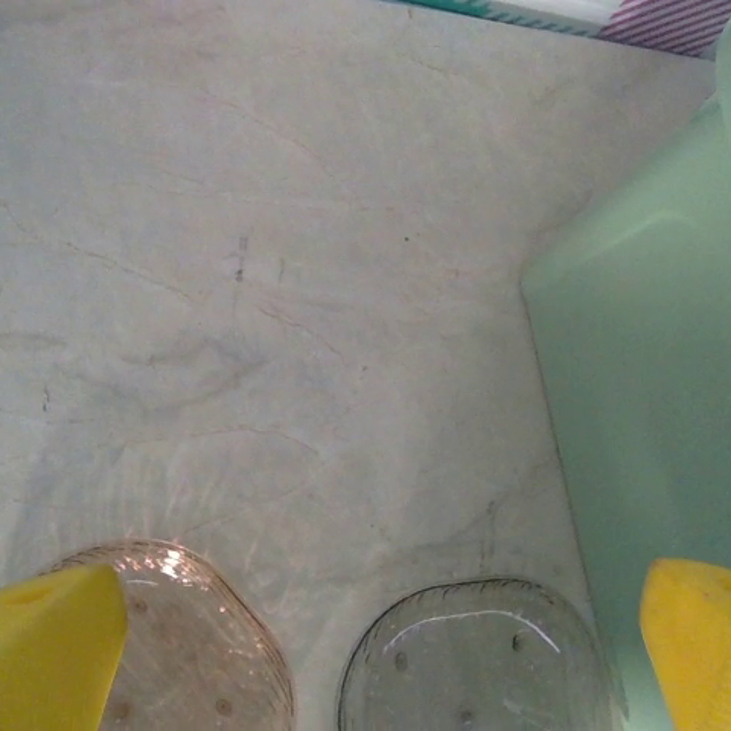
vertical distance from gripper axis to the amber-tinted plate located at (189,648) (gripper frame)?
17.1 centimetres down
Sideways move to line up with the amber-tinted plate located at (189,648), please.
8.9 centimetres left
how far forward must the claw go to be level with the amber-tinted plate located at (189,648)
12.7 centimetres
